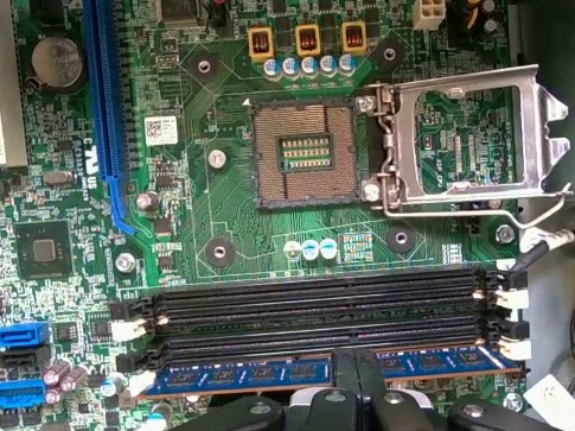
Let me know whether the ram seen at <438, 363> is farther from the camera than 300 millimeters. (Y/N) Answer: N
So how far away from us is the spot at pixel <123, 99> in this picture? No need to be exact. Answer: 195 millimeters
What's the camera's distance to the CPU socket seen at <308, 150>? No need to be exact. Answer: 191 millimeters
Report the depth value at the spot at pixel <227, 135>. No need to be exact. Answer: 193 millimeters
The spot at pixel <36, 138> nearer to the lens than the spot at pixel <491, 362>? (Y/N) Answer: N
Let me know the depth of the spot at pixel <319, 59>. No need to be exact. Answer: 187 millimeters
Estimate how far the spot at pixel <123, 99> lies from the CPU socket seen at <308, 150> in the physical scene. No need to be exact. Answer: 78 millimeters
Measure the straight-line distance from the spot at pixel <319, 59> to the spot at pixel <227, 135>. No need to be exact. Answer: 48 millimeters
